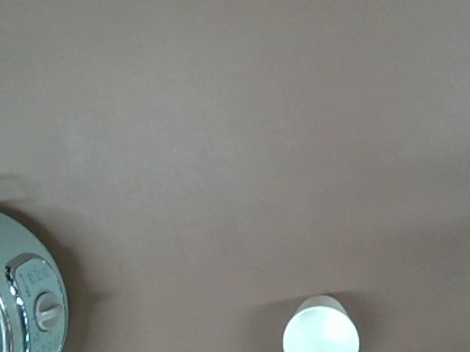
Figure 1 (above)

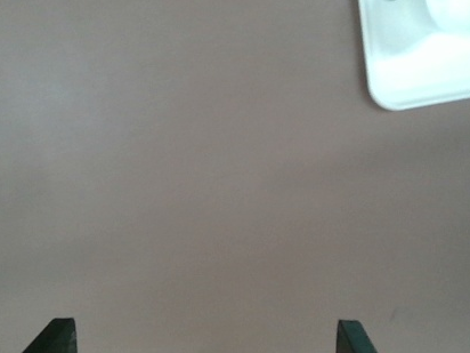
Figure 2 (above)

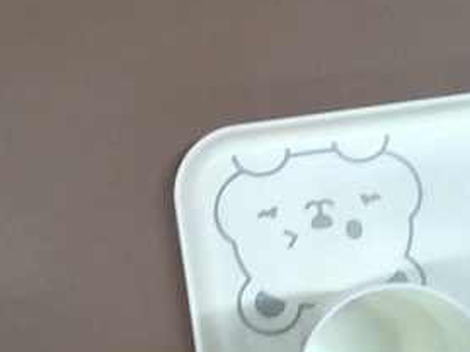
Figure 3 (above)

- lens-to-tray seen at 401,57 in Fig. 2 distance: 48.5 cm
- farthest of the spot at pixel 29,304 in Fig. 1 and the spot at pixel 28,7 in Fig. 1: The spot at pixel 28,7 in Fig. 1
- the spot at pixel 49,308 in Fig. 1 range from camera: 54.7 cm
